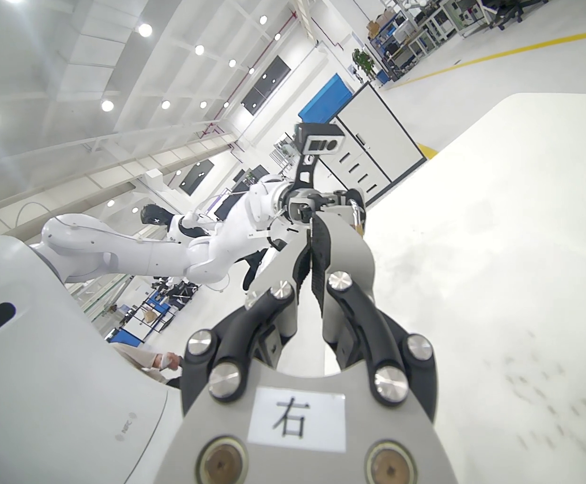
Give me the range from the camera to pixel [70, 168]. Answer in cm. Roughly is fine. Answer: About 398 centimeters.
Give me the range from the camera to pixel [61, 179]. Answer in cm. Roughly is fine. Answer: About 395 centimeters.
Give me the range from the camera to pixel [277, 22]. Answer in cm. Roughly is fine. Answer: About 518 centimeters.
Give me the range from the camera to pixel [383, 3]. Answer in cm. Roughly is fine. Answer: About 412 centimeters.
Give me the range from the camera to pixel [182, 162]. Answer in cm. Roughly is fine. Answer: About 588 centimeters.
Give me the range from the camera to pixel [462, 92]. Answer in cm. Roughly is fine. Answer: About 226 centimeters.
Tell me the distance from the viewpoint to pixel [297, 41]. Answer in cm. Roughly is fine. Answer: 535 centimeters from the camera.
